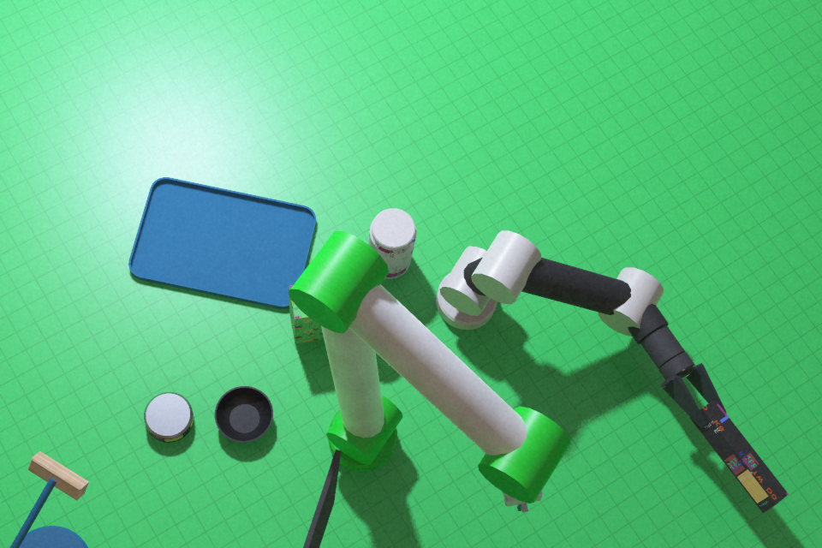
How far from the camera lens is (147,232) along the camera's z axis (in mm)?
2445

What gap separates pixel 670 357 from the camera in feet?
7.523

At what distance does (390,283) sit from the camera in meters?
2.451

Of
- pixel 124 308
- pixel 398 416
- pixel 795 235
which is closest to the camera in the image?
pixel 398 416

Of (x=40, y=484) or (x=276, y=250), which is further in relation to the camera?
(x=276, y=250)

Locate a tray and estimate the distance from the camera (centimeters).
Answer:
(222, 242), 245.0 centimeters

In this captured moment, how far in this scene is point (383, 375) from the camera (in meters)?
2.385

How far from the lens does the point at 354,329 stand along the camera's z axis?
173.0 centimetres

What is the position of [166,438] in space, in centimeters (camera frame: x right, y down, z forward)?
(-42.7, 28.8, 227.8)

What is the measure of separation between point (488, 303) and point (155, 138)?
28.35 inches

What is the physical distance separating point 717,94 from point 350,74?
0.750 meters

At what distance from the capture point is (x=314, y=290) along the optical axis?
65.86 inches

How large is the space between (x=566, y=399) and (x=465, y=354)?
20.3 centimetres

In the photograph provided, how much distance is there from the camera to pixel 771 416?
241.7cm

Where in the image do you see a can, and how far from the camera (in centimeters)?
(169,417), 228.8 centimeters

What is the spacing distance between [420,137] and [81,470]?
90.2 centimetres

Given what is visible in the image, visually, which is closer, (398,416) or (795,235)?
(398,416)

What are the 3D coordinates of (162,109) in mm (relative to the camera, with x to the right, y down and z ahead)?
(-486, -322, 2545)

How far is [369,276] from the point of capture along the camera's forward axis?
1702 millimetres
